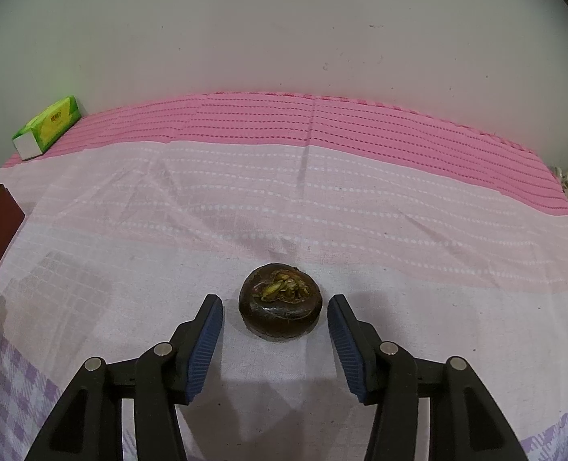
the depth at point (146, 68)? 11.3 in
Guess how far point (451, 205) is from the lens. 7.0 in
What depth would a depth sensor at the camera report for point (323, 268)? 5.4 in
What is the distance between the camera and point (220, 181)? 7.3 in
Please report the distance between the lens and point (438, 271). 5.3 in
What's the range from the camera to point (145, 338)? 4.2 in
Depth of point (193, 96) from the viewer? 12.2 in
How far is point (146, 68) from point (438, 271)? 17.7 in
